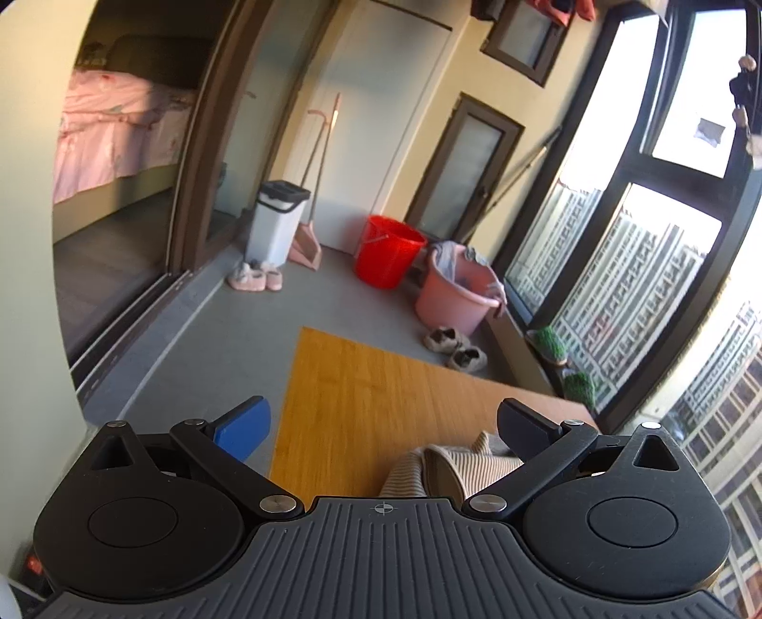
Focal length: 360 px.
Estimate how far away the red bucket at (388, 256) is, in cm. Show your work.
True span ≈ 29.3 cm
Opposite edges: (359, 243), (411, 264)
Span in pixels = sqrt((411 - 359)^2 + (264 - 243)^2) = 56 px
Distance = focal length * true span / span in pixels = 360 * 29.3 / 56 = 188.4 cm
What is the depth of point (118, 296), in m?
0.946
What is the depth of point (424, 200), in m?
2.000
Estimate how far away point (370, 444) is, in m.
0.348
